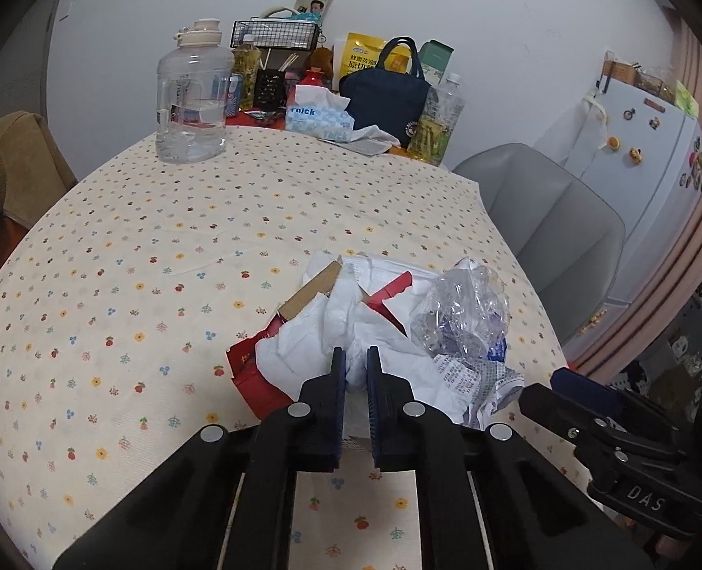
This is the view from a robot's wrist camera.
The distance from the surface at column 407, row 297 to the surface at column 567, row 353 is 137.2 cm.
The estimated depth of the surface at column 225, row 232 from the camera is 25.2 cm.
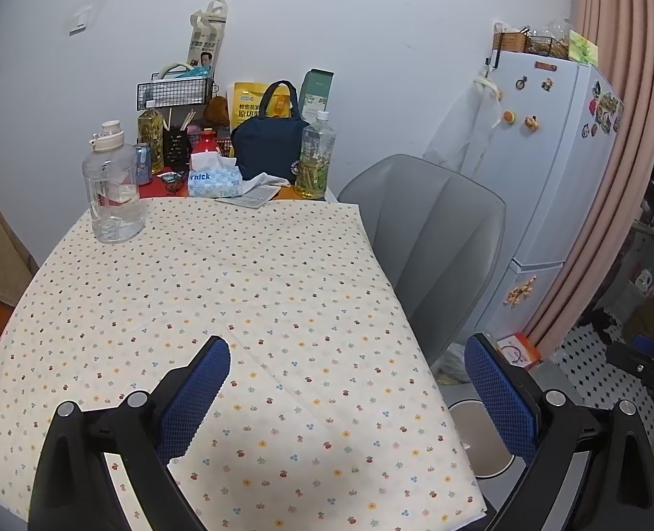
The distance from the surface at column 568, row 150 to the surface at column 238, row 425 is 117.8 cm.
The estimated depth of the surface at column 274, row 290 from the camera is 45.4 cm.
